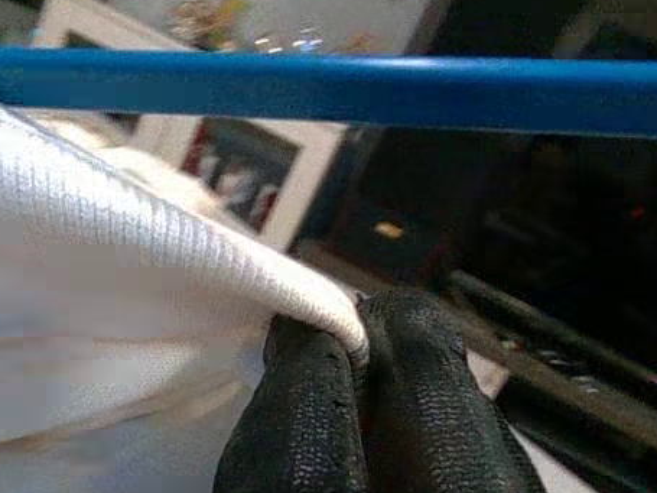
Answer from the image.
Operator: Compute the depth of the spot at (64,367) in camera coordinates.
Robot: Looks like 96 millimeters.
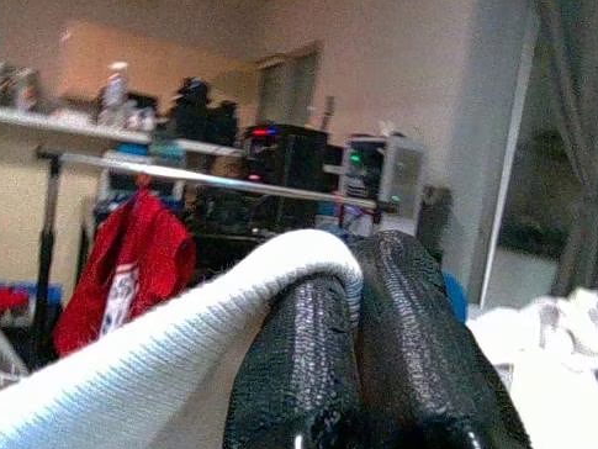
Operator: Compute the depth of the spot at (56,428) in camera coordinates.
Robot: Looks like 75 millimeters.
